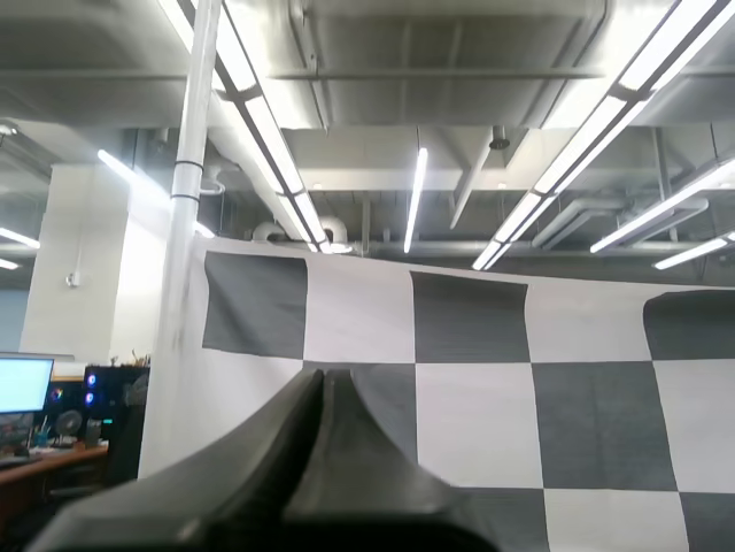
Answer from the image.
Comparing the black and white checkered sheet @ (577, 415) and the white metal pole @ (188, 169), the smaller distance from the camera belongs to the black and white checkered sheet.
